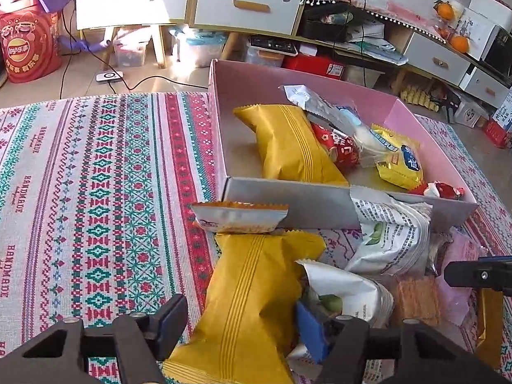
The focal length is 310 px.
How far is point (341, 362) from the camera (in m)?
0.072
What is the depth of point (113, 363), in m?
0.151
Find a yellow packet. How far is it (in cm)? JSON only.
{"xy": [251, 300], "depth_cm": 14.3}
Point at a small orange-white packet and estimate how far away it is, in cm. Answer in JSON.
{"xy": [240, 218], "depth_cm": 16.5}
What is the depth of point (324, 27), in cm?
94.2
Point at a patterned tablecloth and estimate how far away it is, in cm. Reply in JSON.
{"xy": [45, 197], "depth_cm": 20.6}
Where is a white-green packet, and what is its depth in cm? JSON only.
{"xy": [349, 296], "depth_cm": 15.7}
